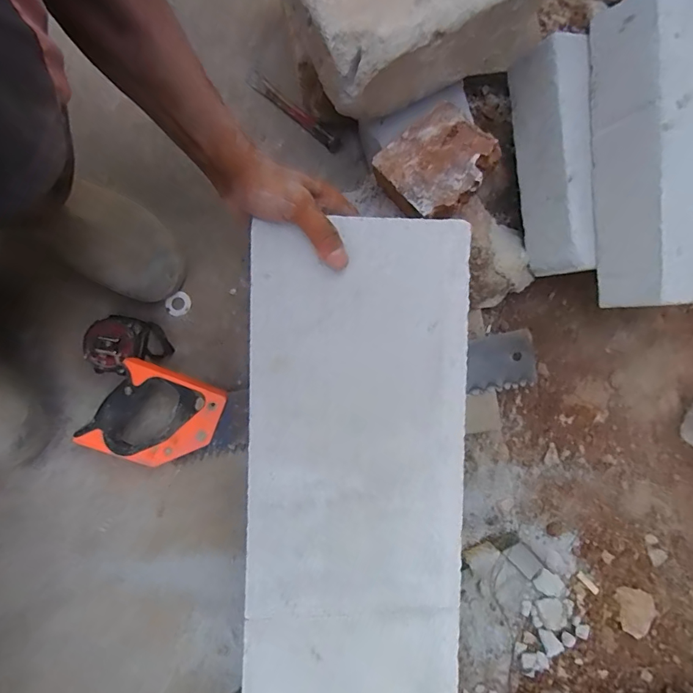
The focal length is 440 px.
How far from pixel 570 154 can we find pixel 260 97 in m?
0.393

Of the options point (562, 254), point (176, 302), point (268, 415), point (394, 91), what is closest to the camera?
point (268, 415)

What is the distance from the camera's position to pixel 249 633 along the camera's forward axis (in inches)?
15.06

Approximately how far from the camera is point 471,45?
16.45 inches

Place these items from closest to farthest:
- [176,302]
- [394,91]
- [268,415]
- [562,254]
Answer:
[268,415] < [394,91] < [562,254] < [176,302]

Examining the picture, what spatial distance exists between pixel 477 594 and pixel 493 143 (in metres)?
0.531

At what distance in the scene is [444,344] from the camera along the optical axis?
0.393m

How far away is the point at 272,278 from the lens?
14.86 inches

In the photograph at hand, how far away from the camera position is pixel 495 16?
1.304 ft

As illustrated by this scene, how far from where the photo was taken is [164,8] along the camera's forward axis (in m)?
0.332

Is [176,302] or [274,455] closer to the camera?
[274,455]

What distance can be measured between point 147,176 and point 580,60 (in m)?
0.535

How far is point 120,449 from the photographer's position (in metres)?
0.508

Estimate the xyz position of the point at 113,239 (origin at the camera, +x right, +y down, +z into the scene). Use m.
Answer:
(-0.265, -0.122, 0.502)

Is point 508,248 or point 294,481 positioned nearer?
point 294,481

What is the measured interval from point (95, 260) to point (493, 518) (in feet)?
1.900

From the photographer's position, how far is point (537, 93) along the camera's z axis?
48.4 centimetres

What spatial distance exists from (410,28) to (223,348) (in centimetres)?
38.8

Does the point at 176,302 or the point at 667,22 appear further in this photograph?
the point at 176,302

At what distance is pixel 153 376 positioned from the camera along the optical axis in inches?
19.65

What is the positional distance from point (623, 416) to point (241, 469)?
0.495m

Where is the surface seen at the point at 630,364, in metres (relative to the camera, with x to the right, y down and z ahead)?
(0.380, 0.024, 0.588)

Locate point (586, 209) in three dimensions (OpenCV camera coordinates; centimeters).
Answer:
(26.2, -14.9, 48.0)
